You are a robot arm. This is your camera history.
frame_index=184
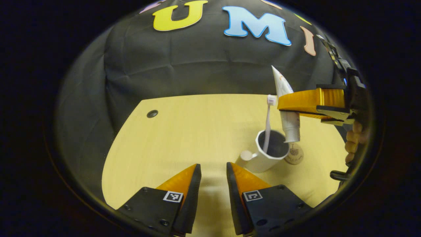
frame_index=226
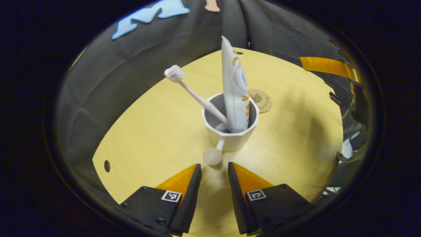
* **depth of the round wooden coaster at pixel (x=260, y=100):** 27.7 centimeters.
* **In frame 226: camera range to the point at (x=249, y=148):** 21.3 centimeters.
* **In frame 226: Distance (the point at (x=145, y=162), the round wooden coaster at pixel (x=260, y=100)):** 37.1 centimeters.
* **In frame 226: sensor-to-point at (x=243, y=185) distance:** 8.2 centimeters.
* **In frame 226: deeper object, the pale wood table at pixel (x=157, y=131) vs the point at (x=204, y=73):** The point at (x=204, y=73).
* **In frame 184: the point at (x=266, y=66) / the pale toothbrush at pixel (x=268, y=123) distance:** 49.1 centimeters.
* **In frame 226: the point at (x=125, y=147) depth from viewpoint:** 23.5 centimeters.
